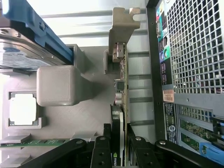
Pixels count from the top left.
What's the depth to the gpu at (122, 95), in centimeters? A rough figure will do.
14
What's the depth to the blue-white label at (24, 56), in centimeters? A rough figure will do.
15
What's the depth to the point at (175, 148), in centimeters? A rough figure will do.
9
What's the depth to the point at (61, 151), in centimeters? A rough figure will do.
9
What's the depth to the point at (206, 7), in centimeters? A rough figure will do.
12
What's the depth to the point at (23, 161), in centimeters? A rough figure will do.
22
